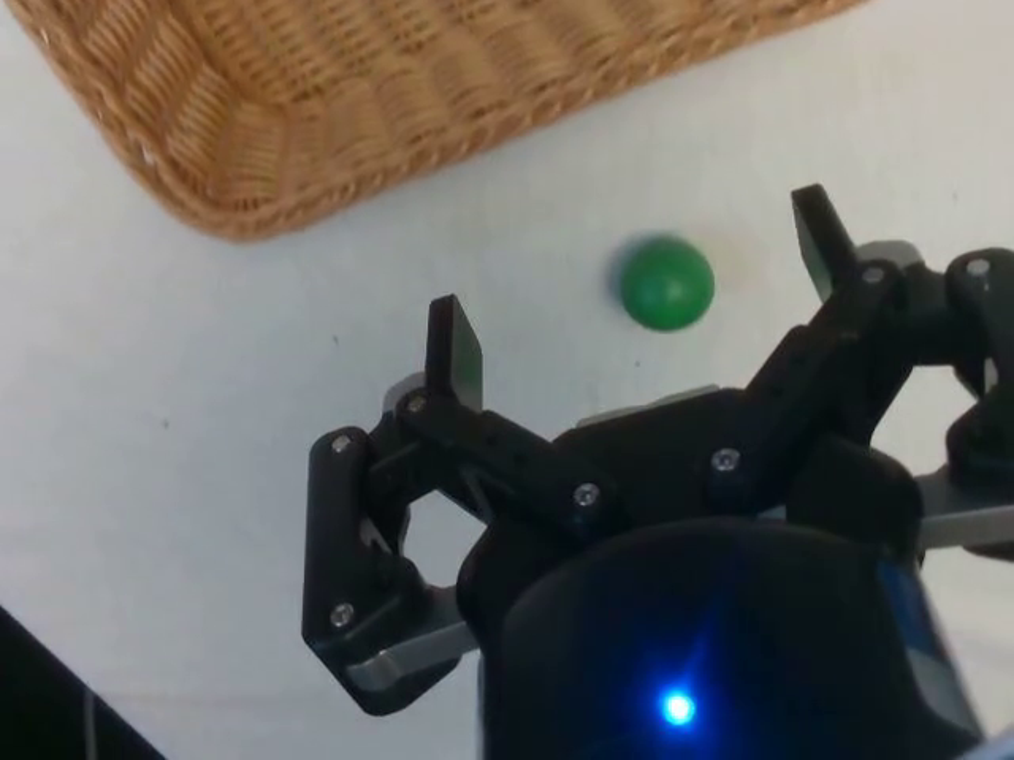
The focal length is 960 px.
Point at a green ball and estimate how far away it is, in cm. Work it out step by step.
Location: (667, 285)
Edge pixels: (621, 284), (713, 284)
Span in pixels = 713 - 621 = 92 px
Real span ≈ 4.1 cm
Distance = focal length * real span / span in pixels = 960 * 4.1 / 92 = 42.8 cm
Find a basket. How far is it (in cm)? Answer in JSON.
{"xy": [262, 114], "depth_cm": 39.7}
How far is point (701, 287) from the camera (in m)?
0.429
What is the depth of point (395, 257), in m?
0.459
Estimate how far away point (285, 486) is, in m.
0.553
